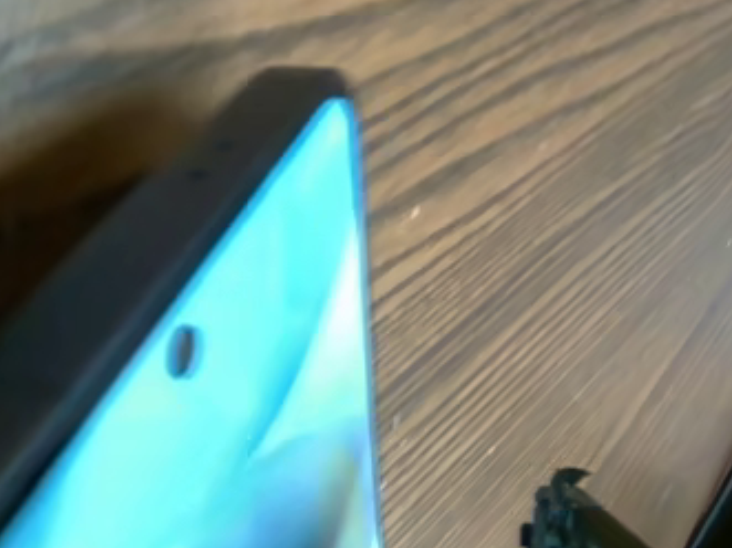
* **real distance pixel (640,348) to pixel (653,120):** 8.0 centimetres
* **camera range to pixel (500,542):** 19.5 centimetres
* **farther of pixel (697,58) and pixel (494,162):** pixel (697,58)
* **dist pixel (649,16) to pixel (494,162):** 6.3 centimetres
* **straight-line distance pixel (666,211) to pixel (500,542):** 10.5 centimetres
* **pixel (666,211) distance from viewpoint:** 21.4 centimetres
* **pixel (653,120) depth value:** 18.6 centimetres
* **measured depth of pixel (640,348):** 23.5 centimetres
